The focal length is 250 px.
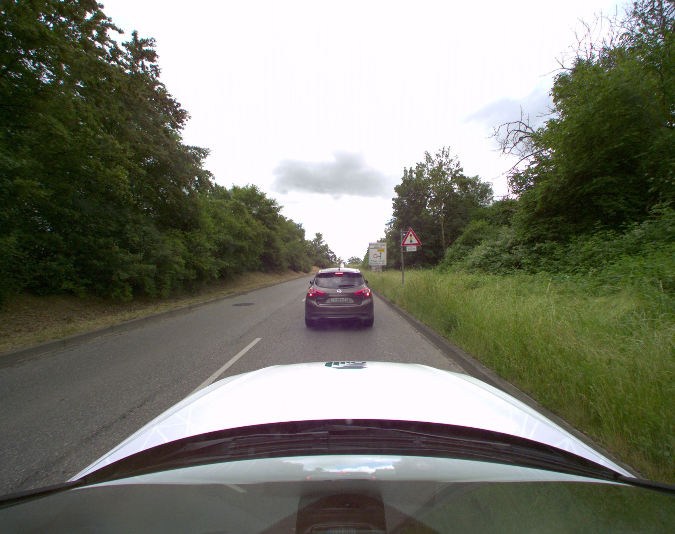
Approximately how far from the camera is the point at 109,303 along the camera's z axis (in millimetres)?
8111

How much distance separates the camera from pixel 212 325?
673cm

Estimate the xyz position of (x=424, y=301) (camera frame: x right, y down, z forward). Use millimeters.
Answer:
(2193, 950, 6772)

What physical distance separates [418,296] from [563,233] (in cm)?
1051

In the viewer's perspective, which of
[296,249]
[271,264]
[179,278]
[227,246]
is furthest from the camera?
[296,249]

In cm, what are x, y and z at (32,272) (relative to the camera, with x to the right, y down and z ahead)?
(-825, 17, 672)

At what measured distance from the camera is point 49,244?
22.1ft

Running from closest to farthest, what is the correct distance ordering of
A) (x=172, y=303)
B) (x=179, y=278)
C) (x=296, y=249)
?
(x=172, y=303), (x=179, y=278), (x=296, y=249)

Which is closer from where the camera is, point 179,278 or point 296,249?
point 179,278

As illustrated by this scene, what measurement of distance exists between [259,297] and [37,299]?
7185 millimetres

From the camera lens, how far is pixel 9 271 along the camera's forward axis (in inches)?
230

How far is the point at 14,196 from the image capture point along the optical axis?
206 inches

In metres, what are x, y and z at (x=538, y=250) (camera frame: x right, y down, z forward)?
(9.67, -0.73, 12.43)

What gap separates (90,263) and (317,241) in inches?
2832

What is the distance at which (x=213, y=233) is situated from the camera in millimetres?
14133

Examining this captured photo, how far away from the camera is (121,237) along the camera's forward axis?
898cm

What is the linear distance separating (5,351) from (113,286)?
4694mm

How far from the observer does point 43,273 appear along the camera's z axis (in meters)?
6.84

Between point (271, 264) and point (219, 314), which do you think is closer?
point (219, 314)

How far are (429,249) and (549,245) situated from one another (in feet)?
58.8

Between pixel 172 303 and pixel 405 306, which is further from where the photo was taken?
pixel 172 303

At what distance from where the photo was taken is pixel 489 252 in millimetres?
14930

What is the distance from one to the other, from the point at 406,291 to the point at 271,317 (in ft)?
15.4
